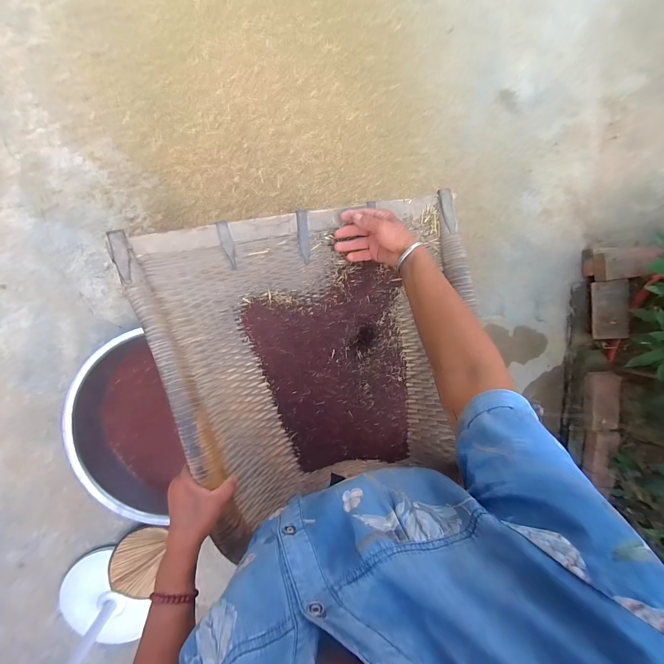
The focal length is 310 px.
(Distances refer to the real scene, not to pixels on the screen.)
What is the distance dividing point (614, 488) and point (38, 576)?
97.37 inches

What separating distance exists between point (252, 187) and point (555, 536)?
4.225ft

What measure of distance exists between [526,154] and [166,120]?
1424 mm

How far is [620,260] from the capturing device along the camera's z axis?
1204mm

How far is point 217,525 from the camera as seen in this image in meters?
0.423

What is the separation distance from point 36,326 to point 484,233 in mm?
1812

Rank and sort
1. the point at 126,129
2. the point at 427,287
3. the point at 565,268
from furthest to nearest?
1. the point at 565,268
2. the point at 126,129
3. the point at 427,287

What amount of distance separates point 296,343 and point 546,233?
1.244 meters

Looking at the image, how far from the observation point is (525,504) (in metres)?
0.229

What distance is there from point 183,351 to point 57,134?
125.8cm

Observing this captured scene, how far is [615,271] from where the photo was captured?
121.7 cm

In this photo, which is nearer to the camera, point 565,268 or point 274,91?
point 274,91

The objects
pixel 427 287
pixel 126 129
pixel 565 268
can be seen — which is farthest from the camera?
pixel 565 268

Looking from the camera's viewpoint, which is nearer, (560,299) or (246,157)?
(246,157)

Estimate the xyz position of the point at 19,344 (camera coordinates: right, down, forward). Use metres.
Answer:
(-1.230, 0.050, 1.205)

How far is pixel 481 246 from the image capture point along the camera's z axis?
1.311 meters

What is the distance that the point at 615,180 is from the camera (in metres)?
1.321

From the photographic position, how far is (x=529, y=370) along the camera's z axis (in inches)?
53.18

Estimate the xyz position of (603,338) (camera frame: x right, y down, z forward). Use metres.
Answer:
(1.108, 0.025, 1.251)

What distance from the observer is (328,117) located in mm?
1182

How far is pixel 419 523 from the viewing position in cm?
27.0

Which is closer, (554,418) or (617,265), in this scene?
(617,265)

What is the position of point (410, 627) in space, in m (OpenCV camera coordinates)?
(0.051, 0.193, 0.201)
